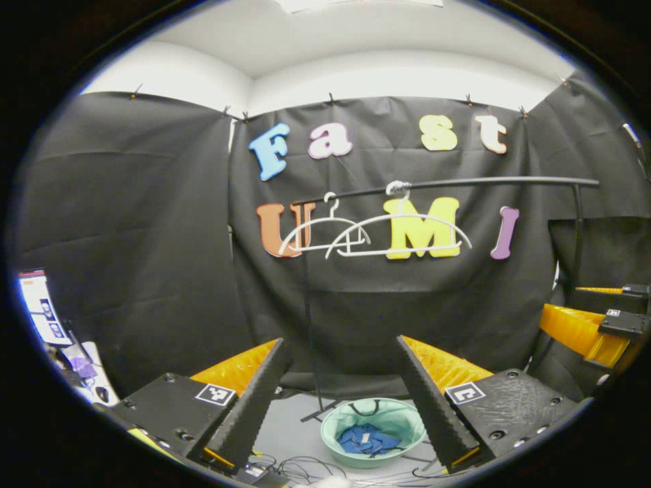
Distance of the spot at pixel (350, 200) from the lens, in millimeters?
908mm

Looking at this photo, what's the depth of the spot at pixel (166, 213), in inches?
27.8in

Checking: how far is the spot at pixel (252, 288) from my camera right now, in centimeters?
103.3cm

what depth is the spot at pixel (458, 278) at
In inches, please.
30.8in

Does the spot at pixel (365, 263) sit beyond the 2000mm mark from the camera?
nope

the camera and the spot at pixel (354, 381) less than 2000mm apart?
yep

